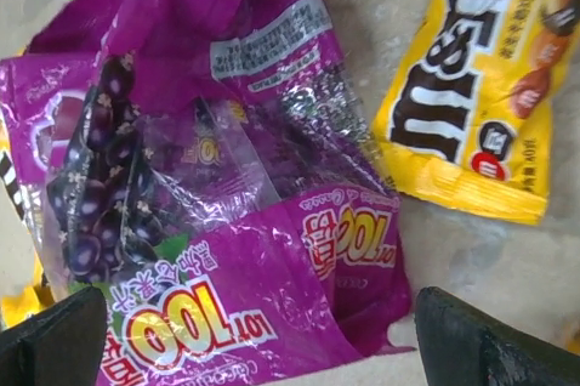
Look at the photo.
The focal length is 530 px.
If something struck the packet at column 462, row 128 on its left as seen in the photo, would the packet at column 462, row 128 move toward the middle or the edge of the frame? The edge
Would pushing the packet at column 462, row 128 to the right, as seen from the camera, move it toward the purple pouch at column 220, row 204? No
